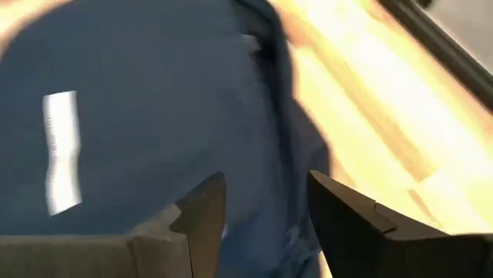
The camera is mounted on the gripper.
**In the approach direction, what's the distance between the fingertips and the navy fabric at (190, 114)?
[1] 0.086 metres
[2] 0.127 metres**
2

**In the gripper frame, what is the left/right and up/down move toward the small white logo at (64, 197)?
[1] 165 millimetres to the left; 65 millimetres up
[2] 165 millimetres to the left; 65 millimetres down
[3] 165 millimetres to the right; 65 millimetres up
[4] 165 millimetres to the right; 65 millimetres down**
2

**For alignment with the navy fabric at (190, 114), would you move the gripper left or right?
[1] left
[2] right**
1

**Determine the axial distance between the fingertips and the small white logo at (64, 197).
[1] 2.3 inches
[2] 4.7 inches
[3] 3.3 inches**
3

